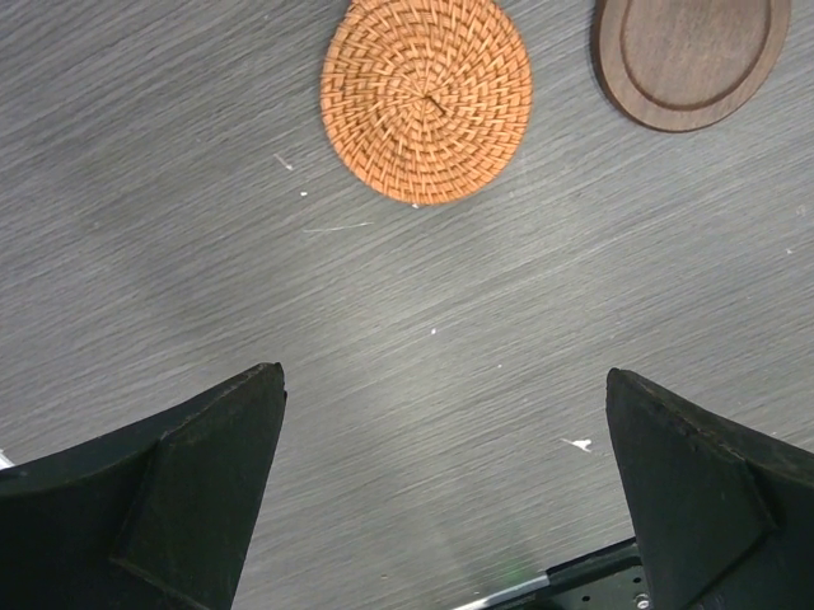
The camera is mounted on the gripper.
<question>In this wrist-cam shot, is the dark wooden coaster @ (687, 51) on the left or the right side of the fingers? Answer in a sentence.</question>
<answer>In this image, the dark wooden coaster @ (687, 51) sits on the gripper's right.</answer>
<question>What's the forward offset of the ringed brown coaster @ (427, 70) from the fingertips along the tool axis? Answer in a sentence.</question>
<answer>The ringed brown coaster @ (427, 70) lies ahead of the gripper tips, along the gripper axis, by 6.3 inches.</answer>
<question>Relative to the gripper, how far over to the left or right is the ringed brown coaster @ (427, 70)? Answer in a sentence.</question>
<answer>Centering the tool tip on the ringed brown coaster @ (427, 70) calls for a sideways translation of 0.3 inches left.</answer>
